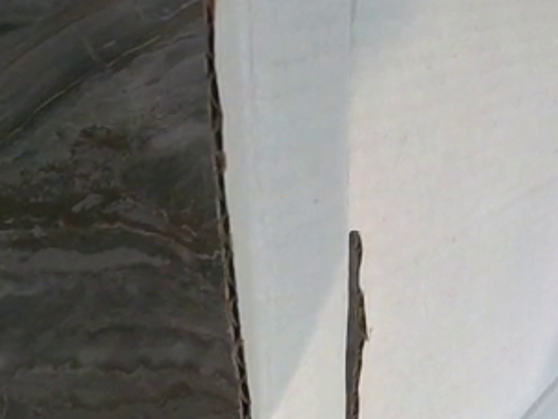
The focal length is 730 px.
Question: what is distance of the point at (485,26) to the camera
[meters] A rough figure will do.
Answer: 0.15 m from the camera.

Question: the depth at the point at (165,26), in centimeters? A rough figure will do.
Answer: The depth is 44 cm.

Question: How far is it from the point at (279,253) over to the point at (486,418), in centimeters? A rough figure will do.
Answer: Estimated: 13 cm.

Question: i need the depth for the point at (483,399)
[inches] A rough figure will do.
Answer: The point at (483,399) sits about 8 in away.

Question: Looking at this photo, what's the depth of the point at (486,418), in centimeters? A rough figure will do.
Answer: 20 cm, roughly.

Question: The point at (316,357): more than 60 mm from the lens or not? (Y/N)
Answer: Y

